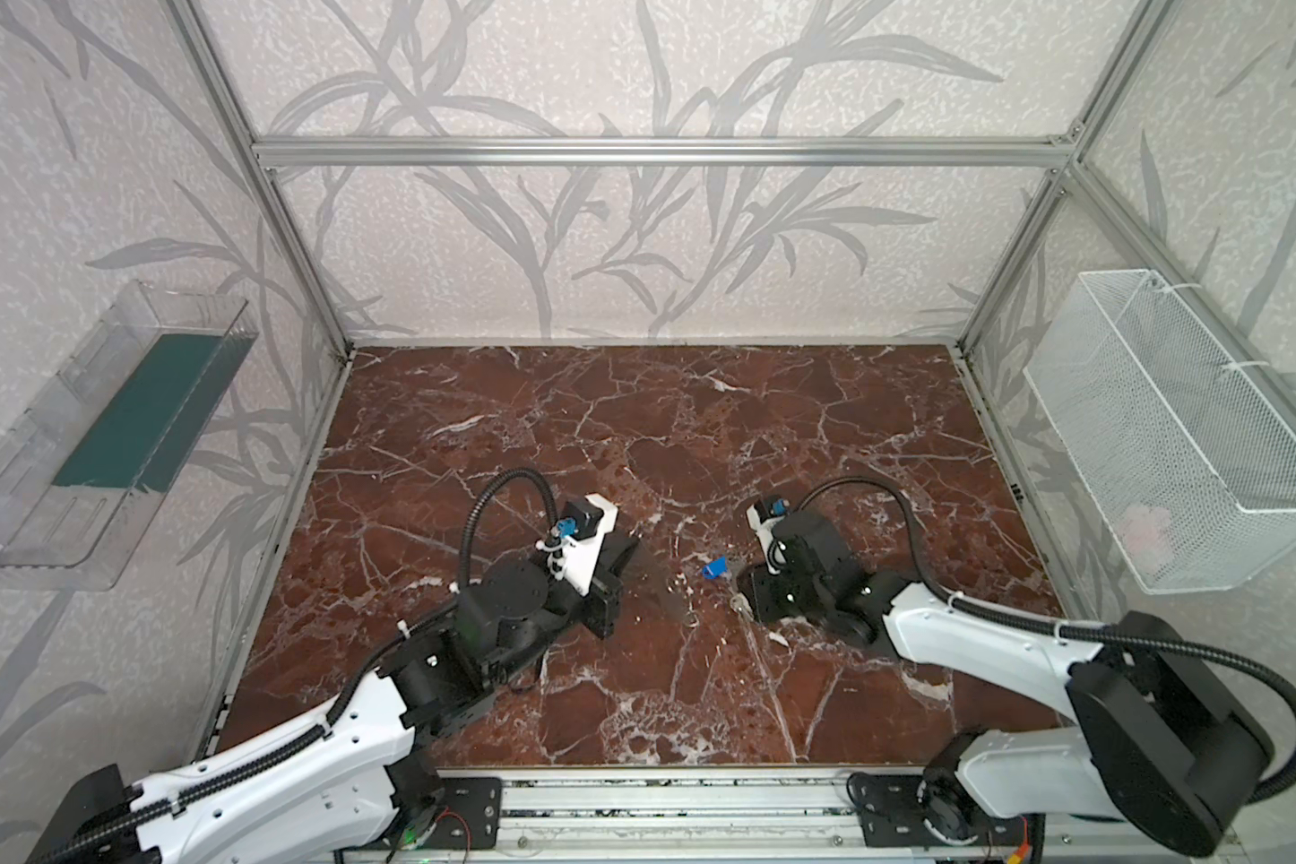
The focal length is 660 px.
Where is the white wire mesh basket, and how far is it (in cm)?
(1213, 501), 62.0 cm
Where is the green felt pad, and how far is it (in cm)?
(165, 404), 65.8 cm
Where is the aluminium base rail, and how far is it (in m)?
(782, 811), 0.770 m
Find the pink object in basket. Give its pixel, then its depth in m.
(1144, 525), 0.756 m
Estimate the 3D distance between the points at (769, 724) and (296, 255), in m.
0.992
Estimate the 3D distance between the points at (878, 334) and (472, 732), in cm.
98.6
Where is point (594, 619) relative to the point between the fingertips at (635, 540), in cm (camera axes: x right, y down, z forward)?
-4.1, 6.2, -7.6
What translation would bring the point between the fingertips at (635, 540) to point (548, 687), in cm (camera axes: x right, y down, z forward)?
-11.0, 21.2, 11.2
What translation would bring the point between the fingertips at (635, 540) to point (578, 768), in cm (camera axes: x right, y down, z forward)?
-6.7, 28.6, 5.9
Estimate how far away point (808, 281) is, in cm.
119.1
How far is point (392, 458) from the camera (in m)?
1.075
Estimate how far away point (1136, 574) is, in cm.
73.9
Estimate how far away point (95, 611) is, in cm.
71.4
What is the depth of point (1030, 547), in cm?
98.2
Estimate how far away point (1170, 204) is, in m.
0.831
